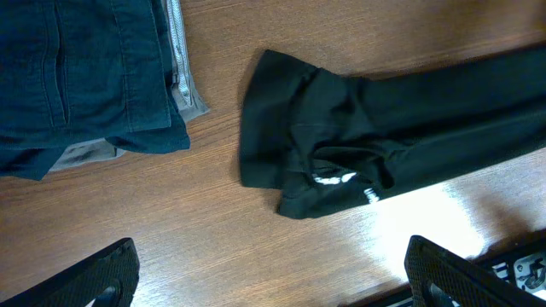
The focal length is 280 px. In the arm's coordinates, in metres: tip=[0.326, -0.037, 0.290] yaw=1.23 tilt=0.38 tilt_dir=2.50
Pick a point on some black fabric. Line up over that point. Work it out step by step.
Black fabric: at (353, 140)
Spot straight below the gripper: (247, 158)
Gap right in the picture ≈ 0.149 m
Gap up in the picture ≈ 0.028 m
Picture right, in the arm's axes = (cos(yaw), sin(yaw)) = (cos(1.23), sin(1.23)) = (0.334, 0.942)
Picture up, in the arm's axes = (-sin(yaw), cos(yaw)) = (-0.942, 0.334)
Move = gap right × picture right + gap up × picture up = 0.149 × (0.334, 0.942) + 0.028 × (-0.942, 0.334) = (0.023, 0.150) m
Goal = tip + move = (0.326, -0.037) + (0.023, 0.150) = (0.349, 0.113) m
Distance to move = √(0.023² + 0.150²) = 0.152 m
Lined up before the move (within 0.02 m)? 0.152 ≥ 0.02, so no
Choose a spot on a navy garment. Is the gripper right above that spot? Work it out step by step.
Navy garment: at (86, 60)
Spot straight below the gripper: (247, 158)
Gap right in the picture ≈ -0.168 m
Gap up in the picture ≈ 0.109 m
Picture right, in the arm's axes = (cos(yaw), sin(yaw)) = (cos(1.23), sin(1.23)) = (0.334, 0.942)
Picture up, in the arm's axes = (-sin(yaw), cos(yaw)) = (-0.942, 0.334)
Move = gap right × picture right + gap up × picture up = -0.168 × (0.334, 0.942) + 0.109 × (-0.942, 0.334) = (-0.159, -0.122) m
Goal = tip + move = (0.326, -0.037) + (-0.159, -0.122) = (0.167, -0.159) m
Distance to move = √((-0.159)² + (-0.122)²) = 0.200 m
Lined up (within 0.02 m)? 0.200 ≥ 0.02, so no
